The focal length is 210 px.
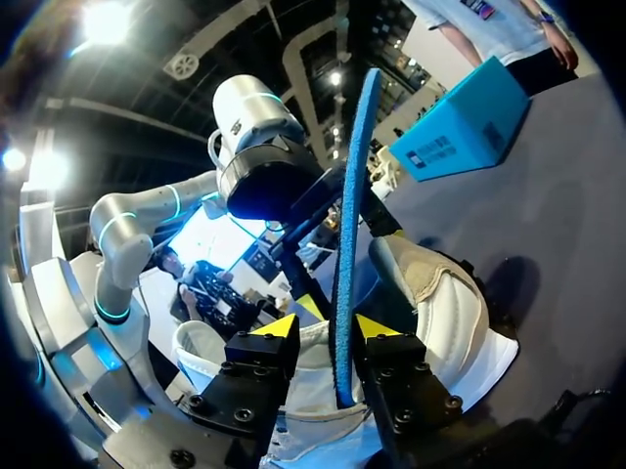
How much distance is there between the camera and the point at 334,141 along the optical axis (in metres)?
7.34

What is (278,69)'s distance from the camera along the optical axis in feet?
14.19

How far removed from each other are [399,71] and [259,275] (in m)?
7.90

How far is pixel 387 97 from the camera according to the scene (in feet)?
19.57

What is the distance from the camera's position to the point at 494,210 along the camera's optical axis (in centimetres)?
20.0

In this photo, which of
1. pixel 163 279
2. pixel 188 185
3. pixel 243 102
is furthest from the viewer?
pixel 163 279

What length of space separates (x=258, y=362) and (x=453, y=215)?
0.33 meters

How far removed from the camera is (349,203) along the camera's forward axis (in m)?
0.10

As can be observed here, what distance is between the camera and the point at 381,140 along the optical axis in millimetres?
6729

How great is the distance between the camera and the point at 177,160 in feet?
13.86

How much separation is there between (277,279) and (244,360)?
4807 mm

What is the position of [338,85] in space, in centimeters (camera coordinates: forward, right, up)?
(605.4, 45.0, 574.2)

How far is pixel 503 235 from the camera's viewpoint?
0.16 m

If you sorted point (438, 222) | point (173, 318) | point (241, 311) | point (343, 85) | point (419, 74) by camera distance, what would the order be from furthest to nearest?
point (343, 85) > point (419, 74) > point (173, 318) > point (241, 311) > point (438, 222)

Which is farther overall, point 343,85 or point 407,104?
point 343,85

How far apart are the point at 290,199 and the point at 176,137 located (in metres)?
5.78

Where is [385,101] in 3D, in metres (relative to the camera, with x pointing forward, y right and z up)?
(6.064, 2.161, 5.096)

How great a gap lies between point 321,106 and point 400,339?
328.50 inches

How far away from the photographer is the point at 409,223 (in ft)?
1.41

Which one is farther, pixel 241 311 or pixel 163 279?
pixel 163 279

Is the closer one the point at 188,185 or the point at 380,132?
the point at 188,185

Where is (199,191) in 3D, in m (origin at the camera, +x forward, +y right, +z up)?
(0.534, -0.393, 0.152)

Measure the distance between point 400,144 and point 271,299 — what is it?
408.8 centimetres
